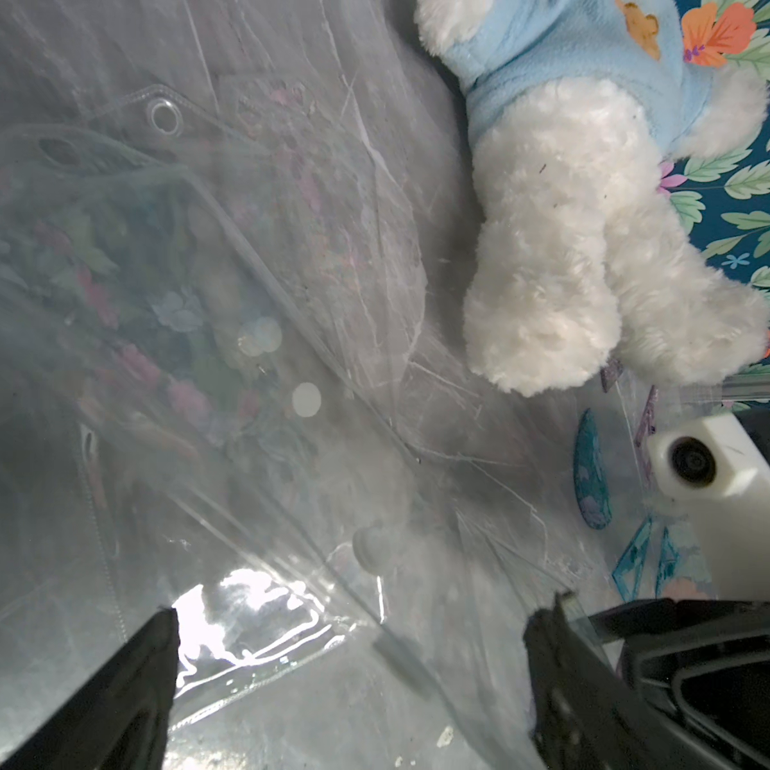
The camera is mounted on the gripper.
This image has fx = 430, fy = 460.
Relative to the gripper's current aim, how far over and up or down is the white teddy bear at (x=602, y=89)? A rough figure will do. Don't use digits.
Right by twelve centimetres, up by eleven centimetres

Along the approach axis only, how far from the fingertips to the white teddy bear at (x=602, y=89)? A rough figure will do. Don't use digits.
Eighteen centimetres

